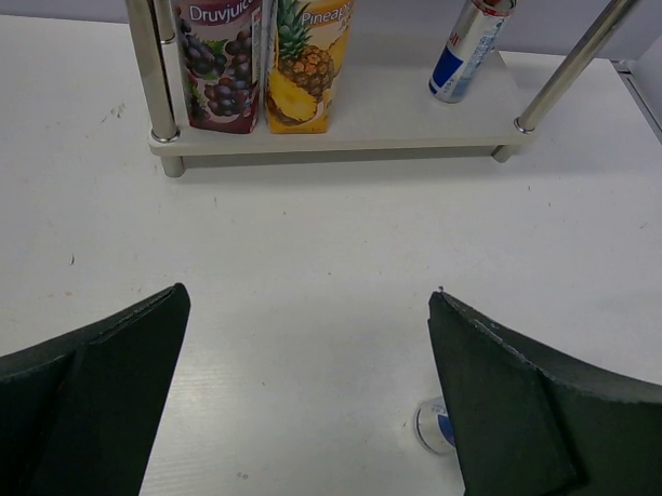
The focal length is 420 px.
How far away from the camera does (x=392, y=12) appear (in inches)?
25.49

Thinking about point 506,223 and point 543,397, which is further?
point 506,223

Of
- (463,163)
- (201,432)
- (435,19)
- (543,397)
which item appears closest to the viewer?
(543,397)

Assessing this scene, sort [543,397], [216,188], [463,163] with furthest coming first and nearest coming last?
[463,163]
[216,188]
[543,397]

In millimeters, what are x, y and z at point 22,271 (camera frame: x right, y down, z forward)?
(-318, 24, 426)

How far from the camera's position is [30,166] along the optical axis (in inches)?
18.92

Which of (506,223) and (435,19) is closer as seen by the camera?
(506,223)

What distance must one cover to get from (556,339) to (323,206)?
0.319m

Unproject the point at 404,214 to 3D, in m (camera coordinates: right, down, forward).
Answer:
(0.093, -0.043, 0.543)

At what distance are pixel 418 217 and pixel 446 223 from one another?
0.124 feet

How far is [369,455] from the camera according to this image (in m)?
0.406

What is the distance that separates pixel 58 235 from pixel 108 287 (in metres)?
0.086

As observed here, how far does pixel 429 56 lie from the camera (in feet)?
1.956

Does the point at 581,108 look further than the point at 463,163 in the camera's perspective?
Yes

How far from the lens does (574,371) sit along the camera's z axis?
3.17 inches

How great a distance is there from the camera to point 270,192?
0.522 meters

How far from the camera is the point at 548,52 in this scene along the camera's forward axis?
0.786m

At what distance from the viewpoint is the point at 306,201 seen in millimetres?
525

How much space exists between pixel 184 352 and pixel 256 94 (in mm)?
276

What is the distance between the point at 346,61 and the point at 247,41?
0.224 metres

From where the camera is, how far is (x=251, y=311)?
0.450m

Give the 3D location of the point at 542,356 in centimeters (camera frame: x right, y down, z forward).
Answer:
(4.5, 2.3, 9.0)

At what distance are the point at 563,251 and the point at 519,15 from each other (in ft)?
1.383
